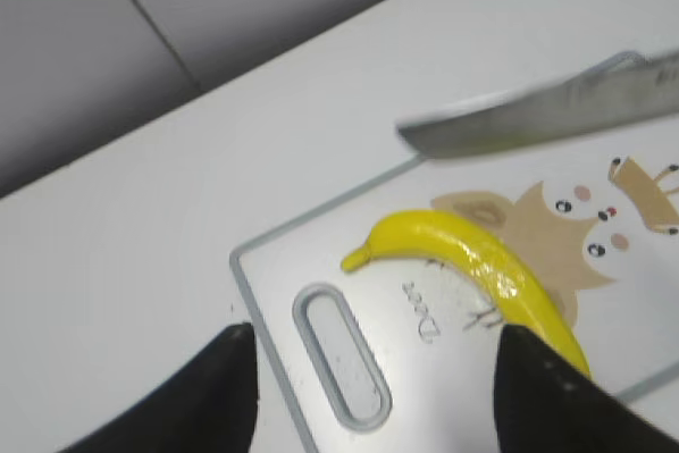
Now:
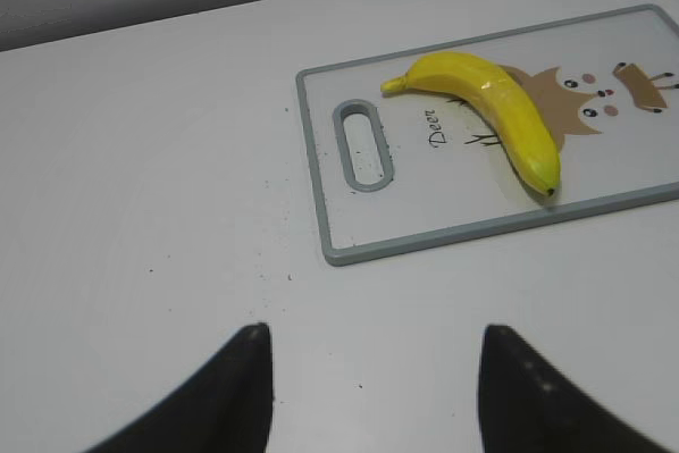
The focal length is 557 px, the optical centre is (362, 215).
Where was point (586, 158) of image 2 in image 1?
[608, 326]
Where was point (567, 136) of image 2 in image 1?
[578, 294]
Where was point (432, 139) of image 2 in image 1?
[422, 330]
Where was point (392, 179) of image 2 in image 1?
[392, 406]
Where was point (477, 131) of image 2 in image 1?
[472, 306]
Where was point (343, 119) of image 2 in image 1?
[305, 312]
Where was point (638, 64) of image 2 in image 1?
[634, 157]
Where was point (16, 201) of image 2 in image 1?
out of view
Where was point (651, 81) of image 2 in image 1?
[656, 183]
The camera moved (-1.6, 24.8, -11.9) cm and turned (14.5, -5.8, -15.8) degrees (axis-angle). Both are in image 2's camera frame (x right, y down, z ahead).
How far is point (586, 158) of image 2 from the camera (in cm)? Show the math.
Same point in image 1: (608, 326)
Lens distortion: small
With the camera's turn undone = (608, 326) rotated by (-14.5, 5.8, 15.8) degrees = (642, 578)
Shift in y = 578 − 158 = 420 px
Pixels from centre = 578 − 215 = 363 px
Depth = (focal length × move down − pixels from centre × move ahead) / shift = (557 × 24.8 − 363 × (-11.9)) / 420 = (13813.6 − (-4319.7)) / 420 = 18133.3 / 420 = 43.2 cm
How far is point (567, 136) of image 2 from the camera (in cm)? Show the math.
Same point in image 1: (578, 294)
Lens distortion: small
With the camera's turn undone = (578, 294) rotated by (-14.5, 5.8, 15.8) degrees = (613, 527)
Shift in y = 527 − 136 = 391 px
Pixels from centre = 527 − 215 = 312 px
Depth = (focal length × move down − pixels from centre × move ahead) / shift = (557 × 24.8 − 312 × (-11.9)) / 391 = (13813.6 − (-3712.8)) / 391 = 17526.4 / 391 = 44.8 cm
